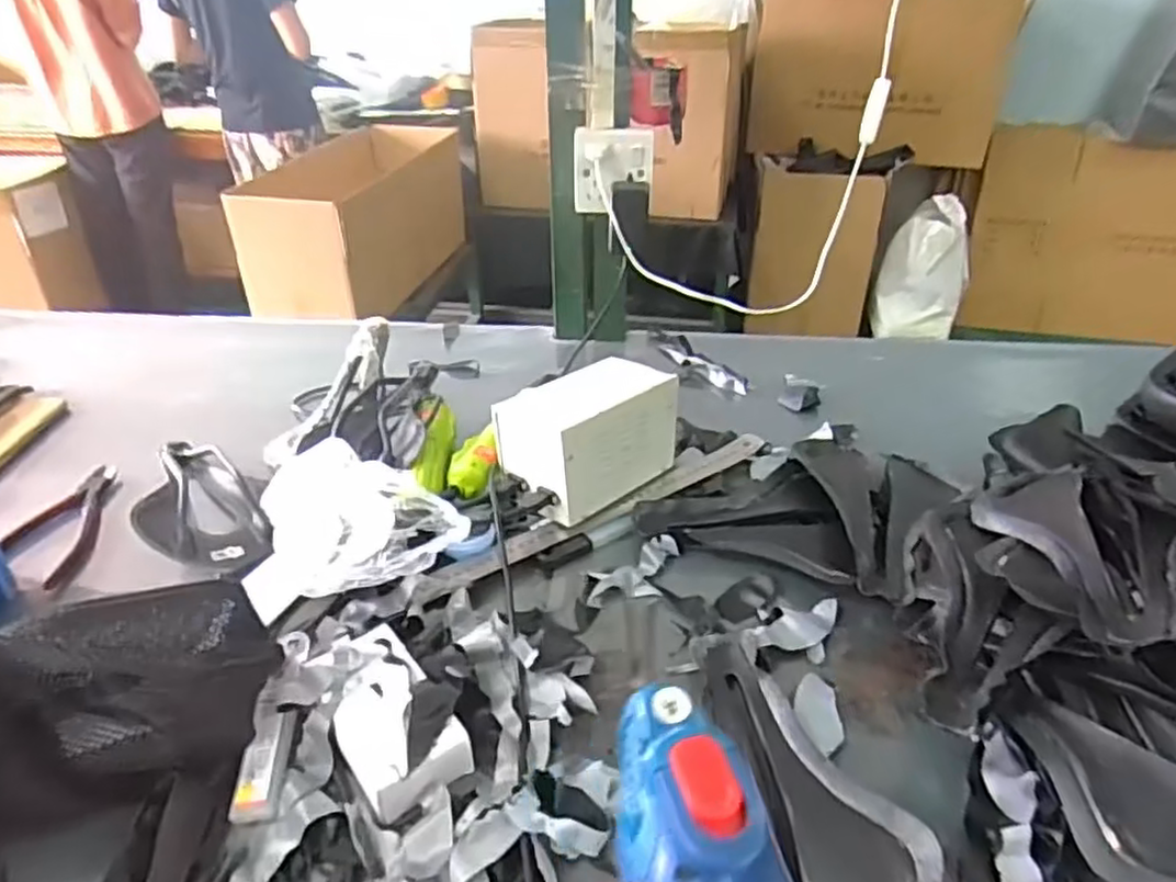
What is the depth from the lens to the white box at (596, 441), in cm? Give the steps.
Opposite edges: (501, 468), (678, 379)
True size parallel to the image plane: about 18.2 cm
Size in the image = sqrt((678 - 501)^2 + (468 - 379)^2) = 198 px
Focal length: about 770 px
Depth = focal length * true size / size in the image = 770 * 18.2 / 198 = 70.8 cm
